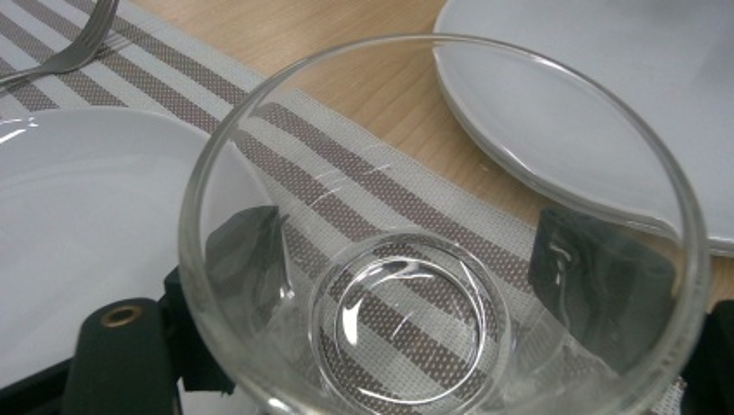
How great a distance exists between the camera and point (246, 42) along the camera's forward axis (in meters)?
0.226

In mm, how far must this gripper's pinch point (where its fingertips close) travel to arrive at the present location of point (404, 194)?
47

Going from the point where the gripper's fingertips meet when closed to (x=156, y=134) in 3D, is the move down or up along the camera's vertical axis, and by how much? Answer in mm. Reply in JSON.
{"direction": "up", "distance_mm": 39}

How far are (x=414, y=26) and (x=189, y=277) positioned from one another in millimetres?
213

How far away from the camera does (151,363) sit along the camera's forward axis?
1.97 inches

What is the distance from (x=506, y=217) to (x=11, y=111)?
0.254m

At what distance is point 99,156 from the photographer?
0.164m

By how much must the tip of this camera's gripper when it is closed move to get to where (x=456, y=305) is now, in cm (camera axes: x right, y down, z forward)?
(1.7, 2.2, 0.1)

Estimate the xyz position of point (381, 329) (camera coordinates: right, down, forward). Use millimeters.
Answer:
(4, 36, 109)

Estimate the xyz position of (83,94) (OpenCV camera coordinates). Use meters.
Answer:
(-0.155, -0.062, 0.203)

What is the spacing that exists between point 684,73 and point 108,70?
1.039 feet

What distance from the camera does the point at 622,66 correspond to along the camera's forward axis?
0.655 ft

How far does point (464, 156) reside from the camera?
6.67 inches

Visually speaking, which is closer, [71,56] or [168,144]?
[168,144]

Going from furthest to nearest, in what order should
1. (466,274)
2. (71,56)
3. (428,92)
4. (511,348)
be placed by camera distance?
1. (71,56)
2. (428,92)
3. (466,274)
4. (511,348)

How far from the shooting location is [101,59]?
221mm

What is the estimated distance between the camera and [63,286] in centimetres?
13.5

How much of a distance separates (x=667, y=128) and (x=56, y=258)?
0.265 metres

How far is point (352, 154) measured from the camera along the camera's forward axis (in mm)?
166

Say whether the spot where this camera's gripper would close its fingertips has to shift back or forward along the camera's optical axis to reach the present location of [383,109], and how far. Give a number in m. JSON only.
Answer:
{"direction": "forward", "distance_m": 0.071}

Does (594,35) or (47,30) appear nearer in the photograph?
(594,35)

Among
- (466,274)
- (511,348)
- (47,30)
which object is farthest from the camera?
(47,30)

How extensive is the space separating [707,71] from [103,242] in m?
0.297

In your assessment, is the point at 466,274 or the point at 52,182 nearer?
the point at 466,274

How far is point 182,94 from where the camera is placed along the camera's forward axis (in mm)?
200

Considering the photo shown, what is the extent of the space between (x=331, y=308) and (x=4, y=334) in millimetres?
113

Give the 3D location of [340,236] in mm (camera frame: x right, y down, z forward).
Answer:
(-10, 11, 139)
